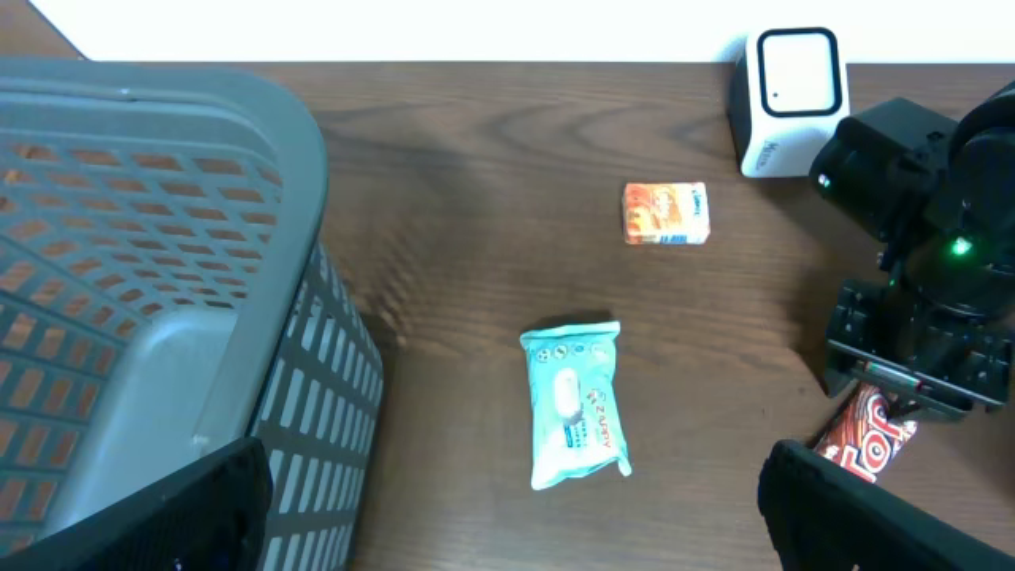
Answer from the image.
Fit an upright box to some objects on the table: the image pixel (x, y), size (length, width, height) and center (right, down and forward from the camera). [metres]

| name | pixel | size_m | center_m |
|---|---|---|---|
| light blue snack packet | [571, 368] | [0.124, 0.076, 0.038] | [0.054, 0.096, 0.418] |

